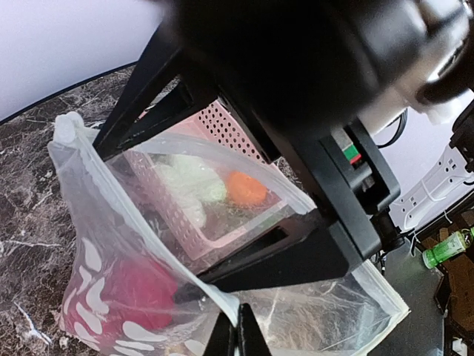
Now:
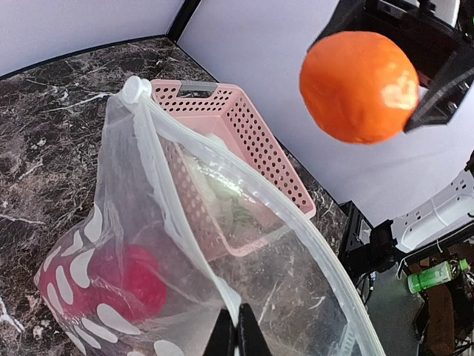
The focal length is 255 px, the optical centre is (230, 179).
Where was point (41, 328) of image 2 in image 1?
[67, 339]
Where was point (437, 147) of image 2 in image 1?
[426, 119]
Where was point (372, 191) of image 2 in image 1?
hidden
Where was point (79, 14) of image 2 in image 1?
[65, 52]
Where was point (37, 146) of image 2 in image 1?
[45, 178]
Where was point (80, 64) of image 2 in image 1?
[73, 99]
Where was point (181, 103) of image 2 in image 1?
hidden
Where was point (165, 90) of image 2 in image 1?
hidden
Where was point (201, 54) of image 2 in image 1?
hidden
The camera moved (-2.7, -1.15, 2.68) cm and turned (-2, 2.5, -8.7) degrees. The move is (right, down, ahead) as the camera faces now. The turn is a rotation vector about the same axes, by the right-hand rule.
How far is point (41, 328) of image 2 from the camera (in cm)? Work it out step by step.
Match in image 1: (67, 339)
Lens distortion: too large to triangulate
Depth by eye ≈ 19.3 cm
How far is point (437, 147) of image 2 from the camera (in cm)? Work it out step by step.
Match in image 1: (426, 119)
Lens distortion: too large to triangulate
Depth by eye ≈ 48.8 cm
